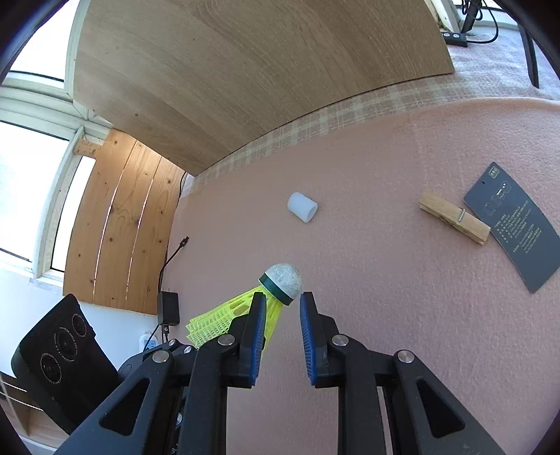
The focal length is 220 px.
- depth offset the surface at (x=122, y=295) relative to the surface at (x=339, y=199): 8.7 inches
- depth offset the surface at (x=179, y=191) relative to the surface at (x=427, y=137): 15.7 inches
- depth offset the surface at (x=190, y=81) relative to the surface at (x=375, y=240): 2.5 inches
- the surface at (x=326, y=393) distance from lens: 6.1 inches
- distance between the surface at (x=190, y=81) and the surface at (x=122, y=295): 19.1 inches
